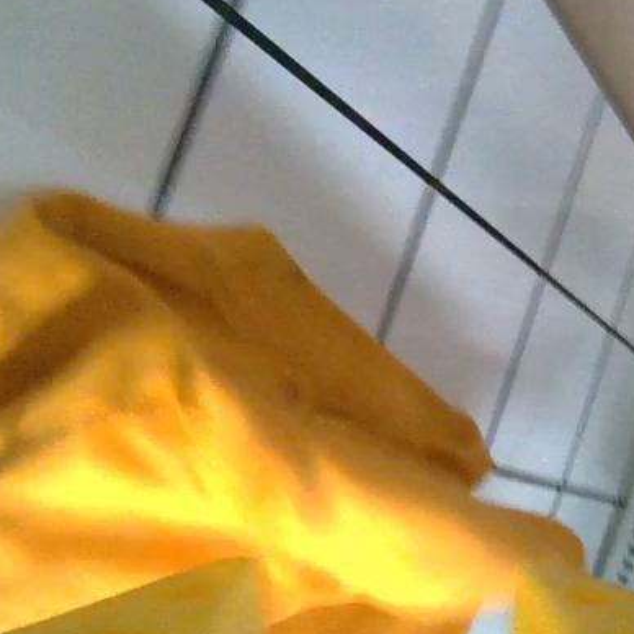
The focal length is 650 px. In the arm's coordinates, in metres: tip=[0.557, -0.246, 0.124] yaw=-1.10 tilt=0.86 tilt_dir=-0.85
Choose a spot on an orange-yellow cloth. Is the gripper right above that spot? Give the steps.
Orange-yellow cloth: at (129, 401)
Where the gripper would land: (107, 441)
Error right in the image: about 0.005 m
Error up in the image: about 0.008 m
Image right, in the arm's axes = (cos(yaw), sin(yaw)) = (cos(-1.10), sin(-1.10)) = (0.454, -0.891)
Image up, in the arm's axes = (-sin(yaw), cos(yaw)) = (0.891, 0.454)
Move = error right * image right + error up * image up = 0.005 * (0.454, -0.891) + 0.008 * (0.891, 0.454) = (0.009, -0.001) m
Target = tip + move = (0.557, -0.246) + (0.009, -0.001) = (0.566, -0.247) m
Length of the move = sqrt(0.009^2 + (-0.001)^2) = 0.009 m
Lined up (within 0.02 m)? 0.009 < 0.02, so yes
